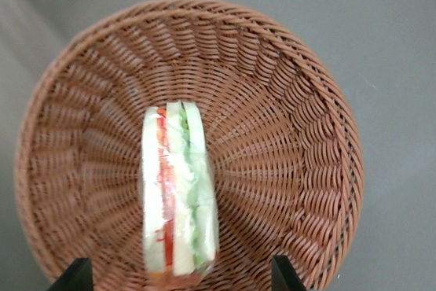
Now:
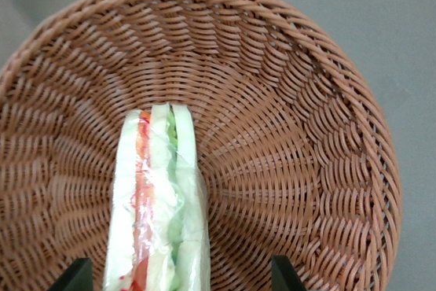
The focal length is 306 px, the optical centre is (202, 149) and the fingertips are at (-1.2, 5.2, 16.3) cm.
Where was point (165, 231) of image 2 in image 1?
[186, 198]
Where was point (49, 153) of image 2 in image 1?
[79, 144]
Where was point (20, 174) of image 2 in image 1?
[57, 162]
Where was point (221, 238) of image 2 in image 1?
[225, 210]
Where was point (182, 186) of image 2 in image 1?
[196, 166]
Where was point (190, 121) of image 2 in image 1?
[198, 115]
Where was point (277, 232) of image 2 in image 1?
[270, 203]
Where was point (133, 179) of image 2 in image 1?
[157, 162]
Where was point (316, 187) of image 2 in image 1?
[301, 167]
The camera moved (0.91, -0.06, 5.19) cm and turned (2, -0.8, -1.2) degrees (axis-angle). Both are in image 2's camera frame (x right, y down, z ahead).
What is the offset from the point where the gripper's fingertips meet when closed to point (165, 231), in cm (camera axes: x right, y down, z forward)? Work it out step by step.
Same point in image 1: (186, 198)
Lens distortion: small
Without the rotation = (186, 198) rotated by (-2, 0.8, 1.2) degrees = (189, 209)
Shift in x = 189 - 165 = 24 px
Pixels from centre = 189 - 202 = -13 px
Depth = (focal length * move right - pixels from centre * move ahead) / shift = (306 * 0.91 - (-13) * 5.19) / 24 = (278.46 - (-67.47)) / 24 = 345.93 / 24 = 14.4 cm
Right of the camera = (x - centre x) * depth / focal length = (165 - 202) * 14.4 / 306 = -1.7 cm
Down from the camera = (y - centre y) * depth / focal length = (231 - 149) * 14.4 / 306 = 3.9 cm
From the fingertips = (right, down, depth) - fingertips = (-1.7, 3.9, 14.4) - (-1.2, 5.2, 16.3) = (-0.5, -1.3, -1.9) cm
If I closed now, would that point be between the fingertips? maybe
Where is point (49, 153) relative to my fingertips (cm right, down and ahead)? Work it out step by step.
Same point in image 1: (79, 144)
Lens distortion: small
Without the rotation = (79, 144) rotated by (-2, 0.8, 1.2) degrees = (84, 152)
Shift in x = 84 - 49 = 35 px
Pixels from centre = 84 - 202 = -118 px
Depth = (focal length * move right - pixels from centre * move ahead) / shift = (306 * 0.91 - (-118) * 5.19) / 35 = (278.46 - (-612.42)) / 35 = 890.88 / 35 = 25.5 cm
Right of the camera = (x - centre x) * depth / focal length = (49 - 202) * 25.5 / 306 = -12.8 cm
Down from the camera = (y - centre y) * depth / focal length = (153 - 149) * 25.5 / 306 = 0.3 cm
From the fingertips = (right, down, depth) - fingertips = (-12.8, 0.3, 25.5) - (-1.2, 5.2, 16.3) = (-11.6, -4.9, 9.2) cm
If I closed now, would that point be between the fingertips? no
